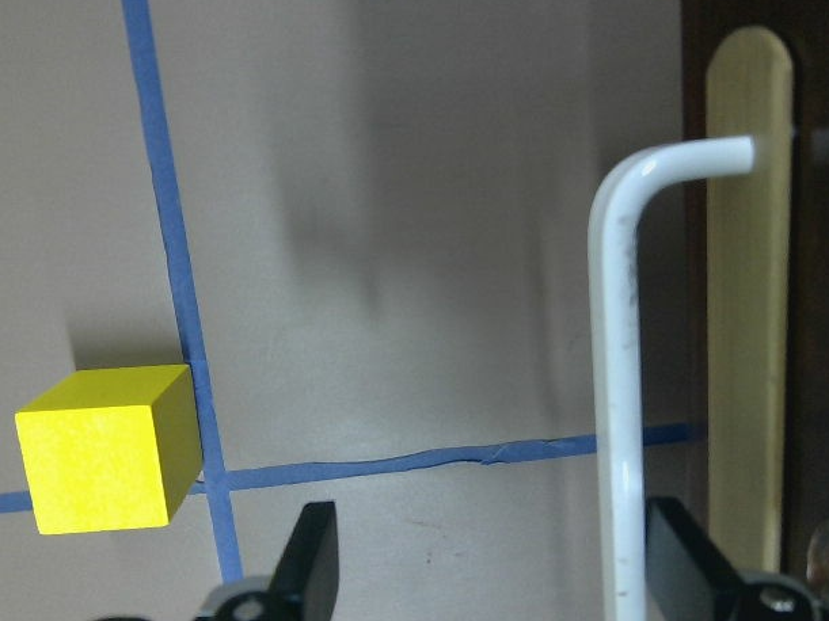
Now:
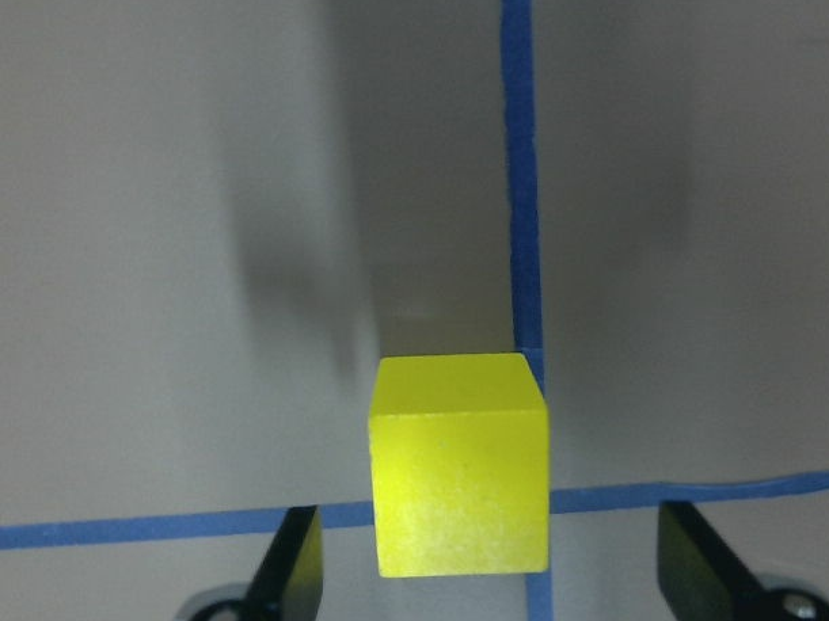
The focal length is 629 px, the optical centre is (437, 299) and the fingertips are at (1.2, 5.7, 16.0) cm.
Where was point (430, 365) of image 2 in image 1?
[105, 376]
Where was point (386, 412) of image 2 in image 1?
[31, 410]
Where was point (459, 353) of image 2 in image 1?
[138, 366]
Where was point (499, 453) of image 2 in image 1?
[118, 437]
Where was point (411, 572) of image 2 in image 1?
[65, 530]
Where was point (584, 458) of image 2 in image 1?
[249, 445]
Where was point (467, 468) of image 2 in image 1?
[96, 449]
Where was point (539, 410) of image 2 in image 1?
[146, 404]
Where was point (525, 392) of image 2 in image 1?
[152, 392]
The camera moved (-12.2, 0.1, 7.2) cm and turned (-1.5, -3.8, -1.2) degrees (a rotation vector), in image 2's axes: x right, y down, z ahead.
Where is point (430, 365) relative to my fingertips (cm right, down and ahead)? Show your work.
Same point in image 1: (105, 376)
Lens distortion: small
With the camera's turn undone = (105, 376) rotated by (1.5, 3.8, 1.2) degrees = (156, 351)
Disparity in x = 156 - 430 = -274 px
Pixels from centre = 156 - 437 = -281 px
Depth = (focal length · move right - pixels from centre · move ahead) / disparity = (629 · (-12.2) - (-281) · 7.2) / (-274) = (-7673.8 - (-2023.2)) / (-274) = -5650.6 / (-274) = 20.6 cm
Right of the camera = (x - centre x) · depth / focal length = (430 - 437) · 20.6 / 629 = -0.2 cm
Down from the camera = (y - centre y) · depth / focal length = (365 - 299) · 20.6 / 629 = 2.2 cm
Offset = (right, down, depth) - fingertips = (-0.2, 2.2, 20.6) - (1.2, 5.7, 16.0) = (-1.4, -3.5, 4.6) cm
Between the fingers? no
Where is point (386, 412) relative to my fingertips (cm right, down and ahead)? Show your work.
Same point in image 1: (31, 410)
Lens distortion: small
With the camera's turn undone = (31, 410) rotated by (1.5, 3.8, 1.2) degrees = (87, 381)
Disparity in x = 87 - 386 = -299 px
Pixels from centre = 87 - 437 = -350 px
Depth = (focal length · move right - pixels from centre · move ahead) / disparity = (629 · (-12.2) - (-350) · 7.2) / (-299) = (-7673.8 - (-2520)) / (-299) = -5153.8 / (-299) = 17.2 cm
Right of the camera = (x - centre x) · depth / focal length = (386 - 437) · 17.2 / 629 = -1.4 cm
Down from the camera = (y - centre y) · depth / focal length = (412 - 299) · 17.2 / 629 = 3.1 cm
Offset = (right, down, depth) - fingertips = (-1.4, 3.1, 17.2) - (1.2, 5.7, 16.0) = (-2.6, -2.6, 1.2) cm
Between the fingers? no
